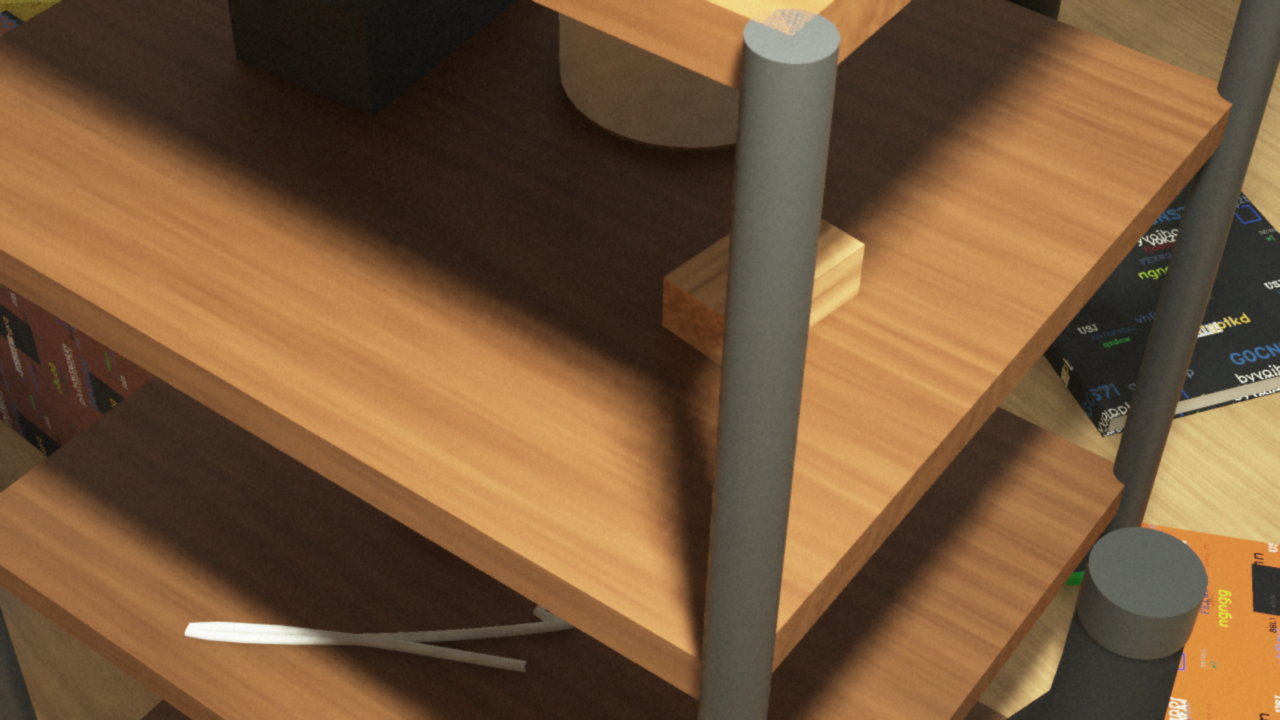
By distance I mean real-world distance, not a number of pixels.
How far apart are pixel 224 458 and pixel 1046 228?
309mm

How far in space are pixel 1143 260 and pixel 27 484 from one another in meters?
0.601

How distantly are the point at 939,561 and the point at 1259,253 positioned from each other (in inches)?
17.97

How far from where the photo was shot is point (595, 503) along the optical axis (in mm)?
452

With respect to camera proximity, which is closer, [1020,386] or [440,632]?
[440,632]

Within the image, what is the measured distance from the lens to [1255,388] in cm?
97.0

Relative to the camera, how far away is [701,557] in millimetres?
441

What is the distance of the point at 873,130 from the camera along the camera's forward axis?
1.829ft

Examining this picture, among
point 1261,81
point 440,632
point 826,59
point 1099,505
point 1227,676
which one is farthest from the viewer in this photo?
point 1227,676

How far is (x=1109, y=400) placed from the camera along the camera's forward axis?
37.42 inches

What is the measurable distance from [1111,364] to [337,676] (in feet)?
1.615

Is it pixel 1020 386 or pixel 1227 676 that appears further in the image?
pixel 1020 386

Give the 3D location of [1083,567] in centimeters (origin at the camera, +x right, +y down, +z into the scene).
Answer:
(20.0, 9.4, 88.0)

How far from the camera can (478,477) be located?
0.457 m

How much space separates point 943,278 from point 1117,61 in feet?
0.388

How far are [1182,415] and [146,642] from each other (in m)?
0.546

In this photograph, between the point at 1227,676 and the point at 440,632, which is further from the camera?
the point at 1227,676

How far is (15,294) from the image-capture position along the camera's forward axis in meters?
0.844

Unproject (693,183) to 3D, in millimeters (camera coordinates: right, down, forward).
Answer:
(15, -49, 538)

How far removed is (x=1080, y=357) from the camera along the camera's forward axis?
0.972m

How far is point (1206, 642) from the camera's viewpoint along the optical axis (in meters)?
0.836

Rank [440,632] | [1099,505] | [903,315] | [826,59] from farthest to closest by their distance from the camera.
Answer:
[1099,505], [440,632], [903,315], [826,59]

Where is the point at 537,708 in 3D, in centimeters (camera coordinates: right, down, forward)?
(-3.2, 10.9, 61.0)
